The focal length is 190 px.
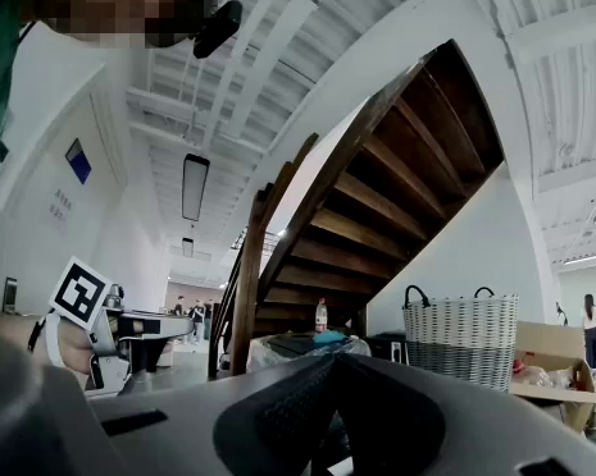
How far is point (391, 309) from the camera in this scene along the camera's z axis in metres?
1.81

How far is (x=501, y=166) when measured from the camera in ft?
3.65

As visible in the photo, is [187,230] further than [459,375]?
Yes

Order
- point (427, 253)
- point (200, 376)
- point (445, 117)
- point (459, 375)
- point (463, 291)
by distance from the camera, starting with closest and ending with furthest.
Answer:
point (459, 375)
point (445, 117)
point (463, 291)
point (427, 253)
point (200, 376)

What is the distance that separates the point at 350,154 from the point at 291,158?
0.69 metres

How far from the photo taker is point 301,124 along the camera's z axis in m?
1.24

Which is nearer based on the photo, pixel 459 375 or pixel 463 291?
pixel 459 375

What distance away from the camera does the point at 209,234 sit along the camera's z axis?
386.2cm

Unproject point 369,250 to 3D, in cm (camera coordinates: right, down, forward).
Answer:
(62.1, 9.9, 159.9)

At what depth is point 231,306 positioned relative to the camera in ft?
7.49

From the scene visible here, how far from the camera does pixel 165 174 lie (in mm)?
2155

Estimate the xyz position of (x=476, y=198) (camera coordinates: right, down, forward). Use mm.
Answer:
(1569, -409, 1291)

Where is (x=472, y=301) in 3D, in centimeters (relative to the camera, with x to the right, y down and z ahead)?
(43.8, 15.4, 35.0)

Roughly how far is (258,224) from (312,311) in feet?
3.61

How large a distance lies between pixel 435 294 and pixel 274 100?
212.7 centimetres

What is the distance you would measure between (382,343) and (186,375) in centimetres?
363.0

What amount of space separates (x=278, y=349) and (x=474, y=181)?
2059 millimetres

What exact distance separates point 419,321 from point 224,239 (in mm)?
3816

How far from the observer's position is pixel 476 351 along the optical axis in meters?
0.31

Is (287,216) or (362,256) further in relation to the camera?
(362,256)

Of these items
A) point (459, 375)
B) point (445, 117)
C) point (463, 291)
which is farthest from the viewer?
point (463, 291)

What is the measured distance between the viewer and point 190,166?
1.62 m

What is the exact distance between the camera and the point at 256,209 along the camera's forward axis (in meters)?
1.92
